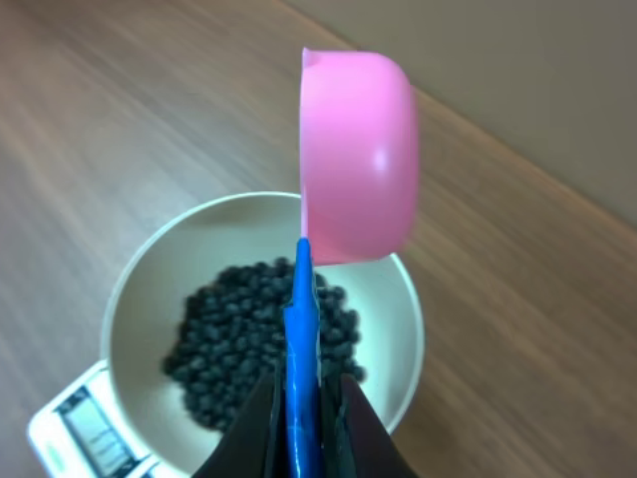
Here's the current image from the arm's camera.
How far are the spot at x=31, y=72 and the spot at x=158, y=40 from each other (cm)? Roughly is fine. 15cm.
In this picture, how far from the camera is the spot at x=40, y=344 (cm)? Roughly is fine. 32cm.
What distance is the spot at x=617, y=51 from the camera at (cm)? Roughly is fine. 34cm.
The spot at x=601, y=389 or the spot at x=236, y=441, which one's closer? The spot at x=236, y=441.
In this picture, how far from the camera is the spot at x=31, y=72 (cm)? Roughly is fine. 47cm.
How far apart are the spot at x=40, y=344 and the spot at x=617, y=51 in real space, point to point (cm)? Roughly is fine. 50cm.
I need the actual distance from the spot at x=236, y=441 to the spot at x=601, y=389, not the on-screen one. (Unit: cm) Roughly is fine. 35cm.
